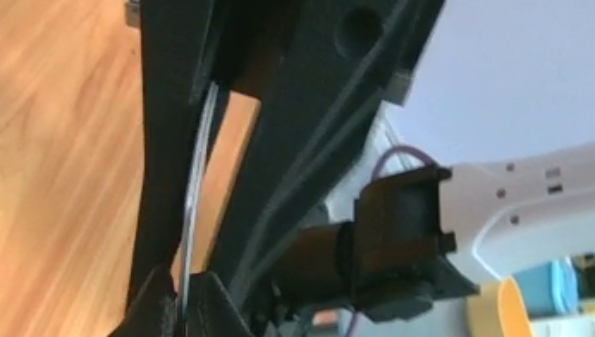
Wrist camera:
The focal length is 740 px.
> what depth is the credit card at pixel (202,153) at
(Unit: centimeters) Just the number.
15.1
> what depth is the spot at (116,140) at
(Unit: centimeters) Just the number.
43.7
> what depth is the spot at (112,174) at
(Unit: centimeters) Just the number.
42.8
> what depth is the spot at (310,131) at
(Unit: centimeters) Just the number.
14.4
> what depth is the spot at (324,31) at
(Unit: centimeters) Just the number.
13.7
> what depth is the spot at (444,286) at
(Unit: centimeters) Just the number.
46.8
